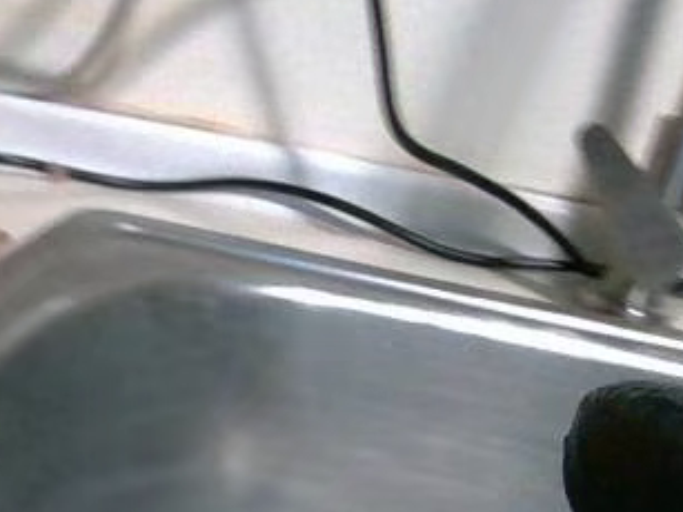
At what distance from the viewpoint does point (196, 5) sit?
47.9cm

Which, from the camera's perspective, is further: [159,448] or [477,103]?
[477,103]

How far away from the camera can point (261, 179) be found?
48.9 cm

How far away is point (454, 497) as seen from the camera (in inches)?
16.53

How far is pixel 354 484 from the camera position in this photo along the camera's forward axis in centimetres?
42.1

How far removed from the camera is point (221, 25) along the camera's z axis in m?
0.48

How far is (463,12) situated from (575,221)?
121 millimetres

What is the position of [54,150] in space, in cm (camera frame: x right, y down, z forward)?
(-16.0, -5.9, 48.8)

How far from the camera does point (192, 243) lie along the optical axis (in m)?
0.42

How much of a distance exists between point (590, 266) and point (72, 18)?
0.30m

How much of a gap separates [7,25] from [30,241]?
0.17m

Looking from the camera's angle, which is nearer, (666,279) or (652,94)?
(666,279)

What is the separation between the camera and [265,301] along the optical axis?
394 mm

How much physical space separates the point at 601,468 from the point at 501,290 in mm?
359

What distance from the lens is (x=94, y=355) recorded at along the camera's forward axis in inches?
13.40

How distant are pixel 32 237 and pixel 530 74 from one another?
262 millimetres

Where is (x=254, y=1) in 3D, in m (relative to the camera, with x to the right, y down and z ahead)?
(-0.047, -0.132, 0.478)

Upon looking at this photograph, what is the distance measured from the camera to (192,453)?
398 millimetres

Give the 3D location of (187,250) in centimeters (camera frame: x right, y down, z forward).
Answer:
(-7.1, -0.2, 41.0)

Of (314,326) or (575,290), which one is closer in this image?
(314,326)

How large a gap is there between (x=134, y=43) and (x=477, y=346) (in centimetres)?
24.6
